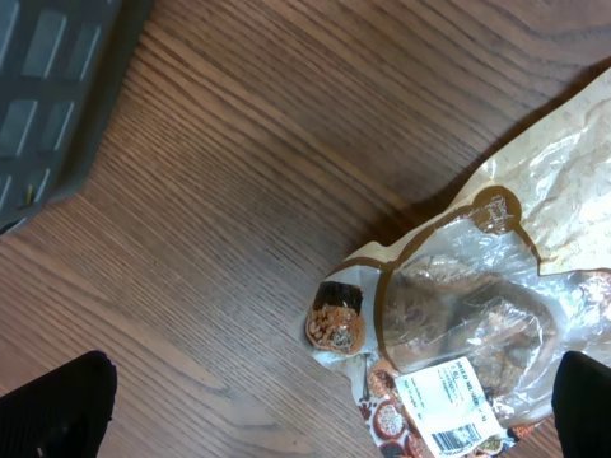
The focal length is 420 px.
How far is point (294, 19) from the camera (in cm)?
21.2
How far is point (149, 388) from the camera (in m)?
0.281
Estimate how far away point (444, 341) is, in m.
0.204
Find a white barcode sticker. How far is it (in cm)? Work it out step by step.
Pixel: (448, 409)
Edge pixels: (417, 423), (481, 391)
Apparent size = √((481 - 417)² + (423 - 391)²) = 72 px
Actual size ≈ 3.7 cm
Depth = focal length · actual size / apparent size = 420 · 3.7 / 72 = 21.6 cm
